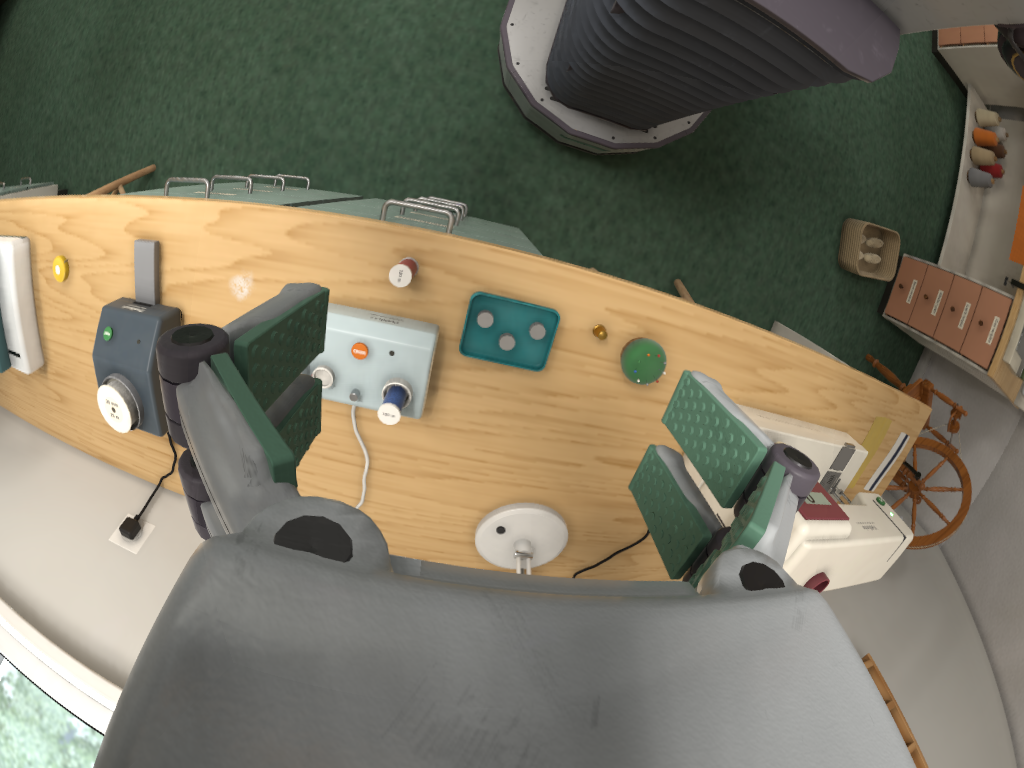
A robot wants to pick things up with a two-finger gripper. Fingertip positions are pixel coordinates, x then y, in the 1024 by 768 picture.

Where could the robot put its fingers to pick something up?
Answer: [[618, 378], [664, 339]]

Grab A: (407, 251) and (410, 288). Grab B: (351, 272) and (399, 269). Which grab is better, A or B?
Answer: A

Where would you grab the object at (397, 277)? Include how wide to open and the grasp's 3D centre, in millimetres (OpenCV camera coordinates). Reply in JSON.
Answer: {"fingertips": [[392, 257], [418, 283]], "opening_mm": 46, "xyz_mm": [-129, -137, 476]}

